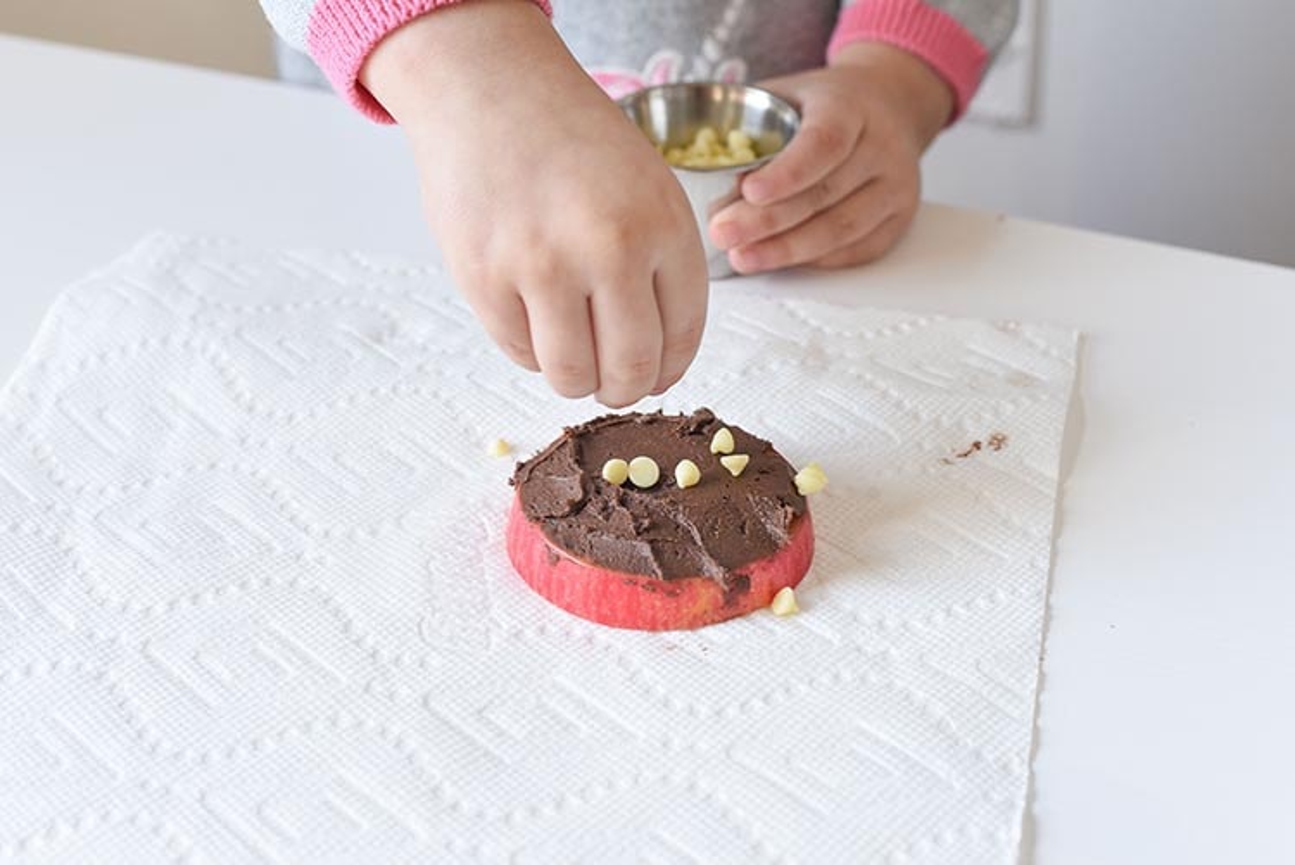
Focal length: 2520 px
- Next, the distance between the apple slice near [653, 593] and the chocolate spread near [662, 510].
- I get 0.023 m.
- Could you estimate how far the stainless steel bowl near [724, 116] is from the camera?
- It's about 0.755 m away.
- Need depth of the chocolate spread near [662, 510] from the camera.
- Depth: 0.620 m.
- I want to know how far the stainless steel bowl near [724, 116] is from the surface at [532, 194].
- ~0.192 m
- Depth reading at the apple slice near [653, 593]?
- It's 0.609 m away.
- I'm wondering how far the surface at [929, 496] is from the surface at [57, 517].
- ~0.223 m
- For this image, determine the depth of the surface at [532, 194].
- It's roughly 0.573 m from the lens.
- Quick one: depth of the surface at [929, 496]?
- The surface at [929, 496] sits about 0.650 m away.
